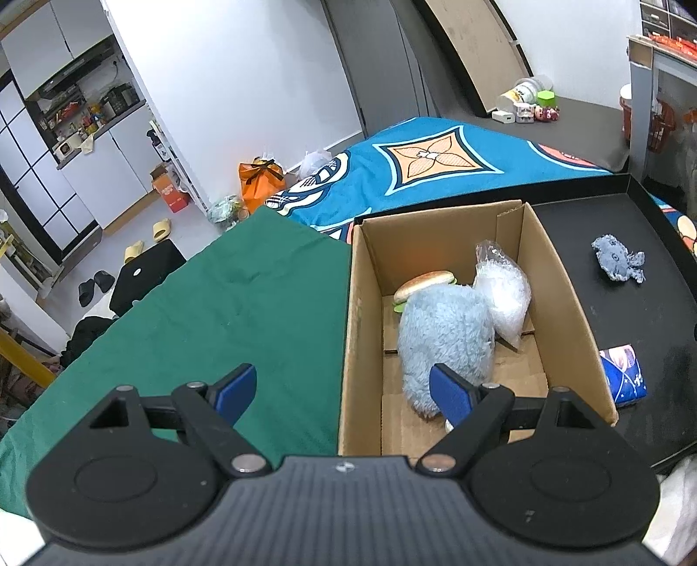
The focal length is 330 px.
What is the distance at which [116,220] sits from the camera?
2.09m

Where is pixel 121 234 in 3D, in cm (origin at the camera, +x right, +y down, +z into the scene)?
(-166.3, -42.2, 199.9)

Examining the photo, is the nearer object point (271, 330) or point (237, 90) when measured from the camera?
point (271, 330)

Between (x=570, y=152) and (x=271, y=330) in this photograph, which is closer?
(x=271, y=330)

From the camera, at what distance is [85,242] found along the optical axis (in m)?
2.23

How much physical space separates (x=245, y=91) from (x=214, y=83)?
14.9 cm

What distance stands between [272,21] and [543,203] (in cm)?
141.8

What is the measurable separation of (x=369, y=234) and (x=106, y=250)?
245.5 centimetres

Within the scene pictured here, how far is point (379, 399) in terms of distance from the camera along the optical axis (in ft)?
0.83

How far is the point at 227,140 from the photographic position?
128.1 centimetres

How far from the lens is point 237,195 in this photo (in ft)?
4.38

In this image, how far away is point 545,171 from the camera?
0.40 m

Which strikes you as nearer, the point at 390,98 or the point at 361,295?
the point at 361,295

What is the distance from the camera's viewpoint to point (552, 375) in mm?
212

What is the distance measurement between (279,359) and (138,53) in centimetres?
136.0

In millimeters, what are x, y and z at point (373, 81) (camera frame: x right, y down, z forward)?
(144, -1008, 1325)

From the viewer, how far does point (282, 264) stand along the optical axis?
446 millimetres

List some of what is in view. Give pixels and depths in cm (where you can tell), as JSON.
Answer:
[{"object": "cardboard box", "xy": [562, 279], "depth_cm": 18.6}, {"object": "blue packet", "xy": [623, 375]}, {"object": "green cloth", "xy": [227, 305], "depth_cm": 42.8}, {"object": "fluffy blue plush", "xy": [444, 335], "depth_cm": 20.5}, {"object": "burger toy", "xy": [425, 283]}, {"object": "clear filled bag", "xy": [501, 292]}]
